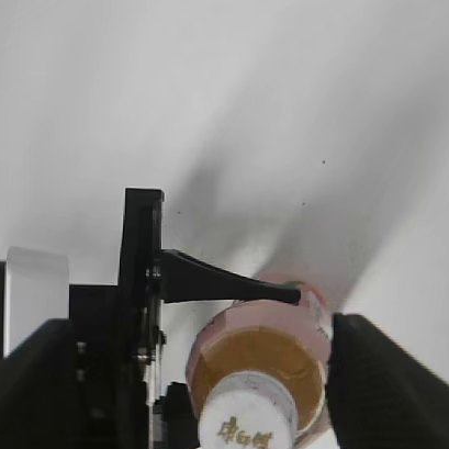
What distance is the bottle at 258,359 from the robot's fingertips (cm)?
7.2 centimetres
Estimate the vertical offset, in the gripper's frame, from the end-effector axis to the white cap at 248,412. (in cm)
3.4 centimetres down
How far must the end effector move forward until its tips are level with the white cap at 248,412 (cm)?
2.0 centimetres
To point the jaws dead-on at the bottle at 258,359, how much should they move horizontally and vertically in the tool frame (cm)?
2.0 centimetres right, 4.2 centimetres down
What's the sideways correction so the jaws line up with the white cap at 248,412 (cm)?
1.3 centimetres right
